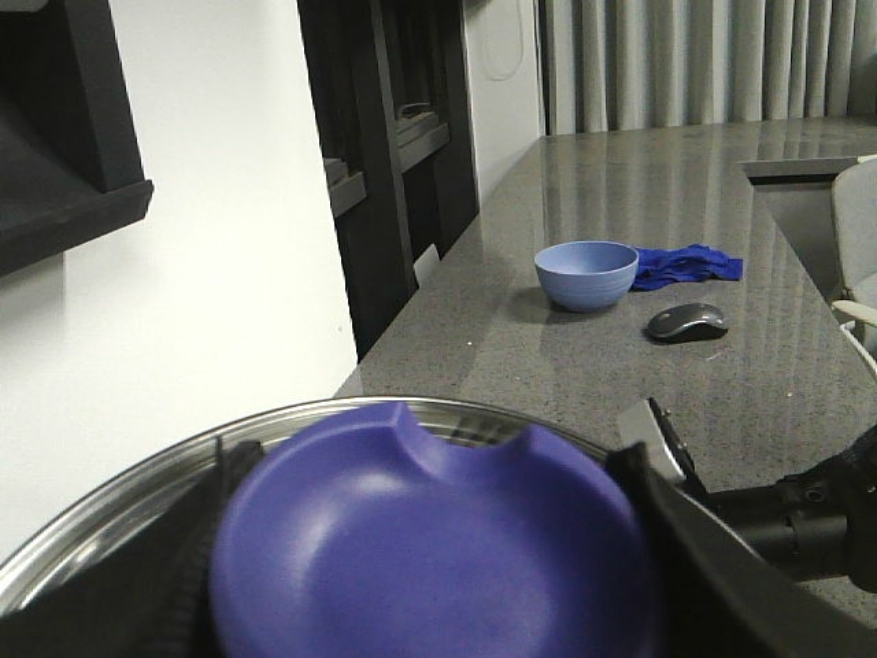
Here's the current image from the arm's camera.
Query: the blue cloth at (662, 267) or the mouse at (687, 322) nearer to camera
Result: the mouse
